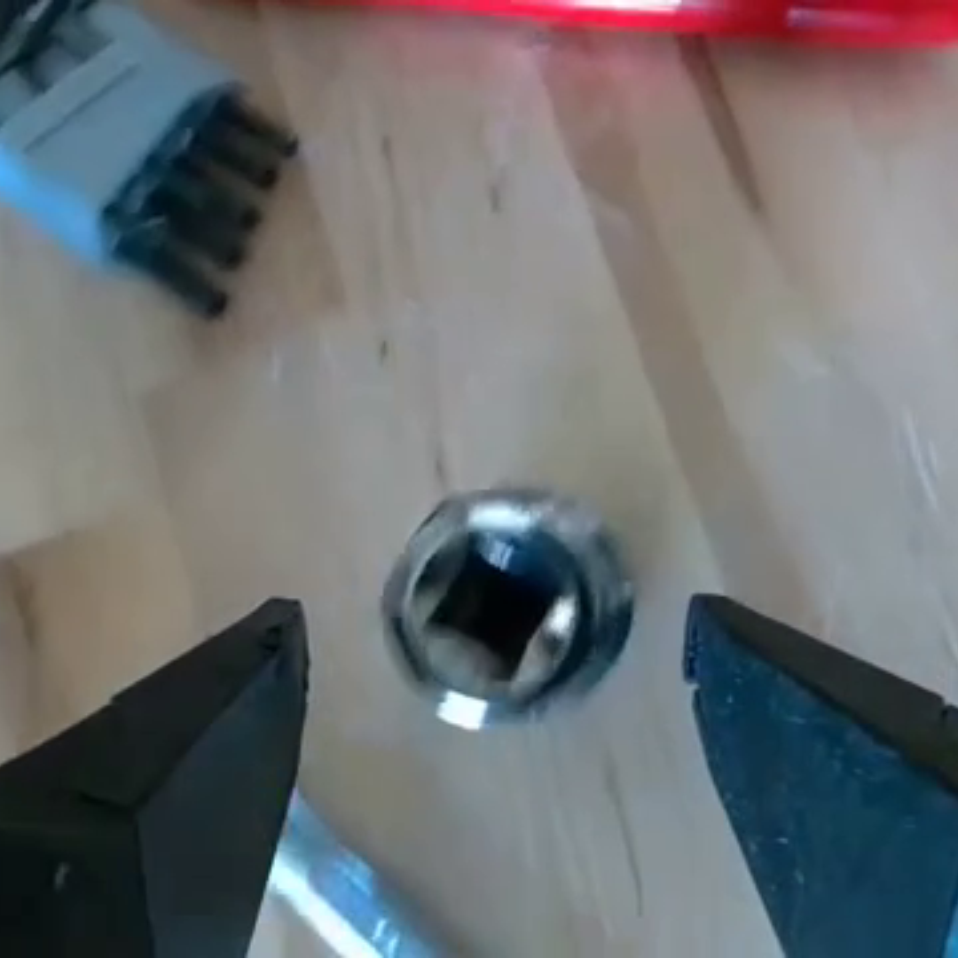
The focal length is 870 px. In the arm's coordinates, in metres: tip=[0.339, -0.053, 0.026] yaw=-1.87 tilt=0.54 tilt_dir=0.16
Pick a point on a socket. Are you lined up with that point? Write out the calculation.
Socket: at (501, 602)
Spot straight below the gripper: (511, 637)
Offset right in the image ≈ 0.003 m
Offset up in the image ≈ 0.004 m
Image right, in the arm's axes = (cos(yaw), sin(yaw)) = (cos(-1.87), sin(-1.87)) = (-0.295, -0.956)
Image up, in the arm's axes = (-sin(yaw), cos(yaw)) = (0.956, -0.295)
Move = offset right * image right + offset up * image up = 0.003 * (-0.295, -0.956) + 0.004 * (0.956, -0.295) = (0.003, -0.004) m
Goal = tip + move = (0.339, -0.053) + (0.003, -0.004) = (0.342, -0.057) m
Length of the move = sqrt(0.003^2 + (-0.004)^2) = 0.005 m
Lined up (within 0.02 m)? 0.005 < 0.02, so yes
